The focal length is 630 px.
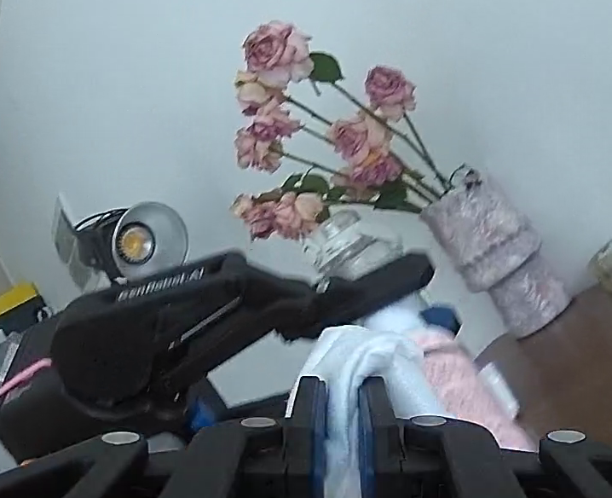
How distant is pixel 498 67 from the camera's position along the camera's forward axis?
821 millimetres

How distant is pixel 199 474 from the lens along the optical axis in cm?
7.8

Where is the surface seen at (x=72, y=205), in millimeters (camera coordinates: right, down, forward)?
(-826, -149, 2141)

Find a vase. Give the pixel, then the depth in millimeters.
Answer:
(489, 242), 834 millimeters

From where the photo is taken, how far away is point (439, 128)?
0.932 metres

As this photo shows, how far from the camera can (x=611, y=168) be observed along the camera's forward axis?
759mm

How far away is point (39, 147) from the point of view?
85.04 inches

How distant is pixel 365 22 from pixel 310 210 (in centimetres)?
32.2

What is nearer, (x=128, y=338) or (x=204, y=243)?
(x=128, y=338)

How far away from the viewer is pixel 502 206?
0.842 metres

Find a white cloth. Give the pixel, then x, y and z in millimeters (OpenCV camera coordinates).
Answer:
(357, 358), at (11, 23, 130)

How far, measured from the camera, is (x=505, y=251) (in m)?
0.833

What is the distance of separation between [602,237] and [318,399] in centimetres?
80.3

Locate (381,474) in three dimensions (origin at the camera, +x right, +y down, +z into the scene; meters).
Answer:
(0.011, 0.035, 0.092)

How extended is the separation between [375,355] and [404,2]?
33.56 inches

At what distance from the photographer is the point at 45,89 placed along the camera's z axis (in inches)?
75.82

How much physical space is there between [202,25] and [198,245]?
574 mm

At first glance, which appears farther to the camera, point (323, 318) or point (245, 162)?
point (245, 162)
